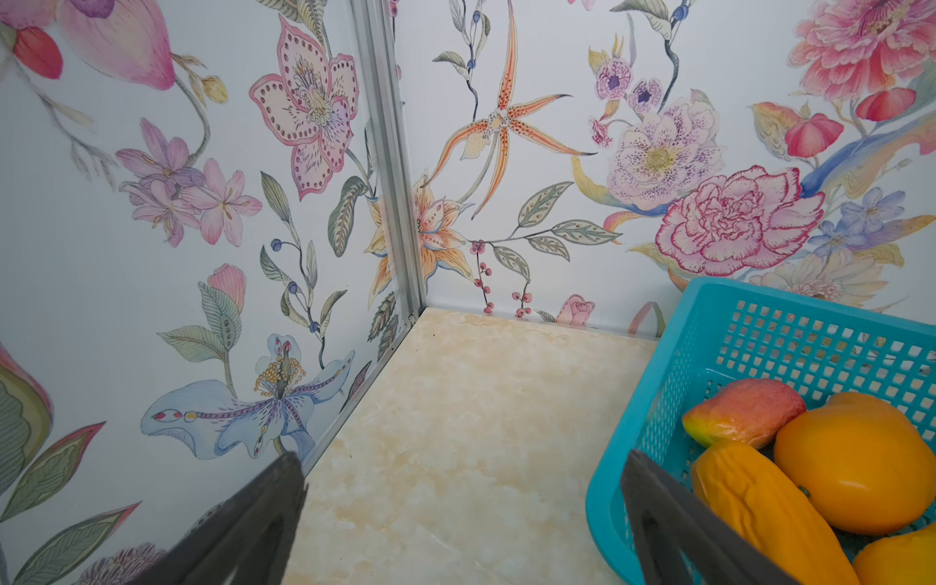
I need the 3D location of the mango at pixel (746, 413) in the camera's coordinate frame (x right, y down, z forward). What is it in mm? [258, 110, 299]
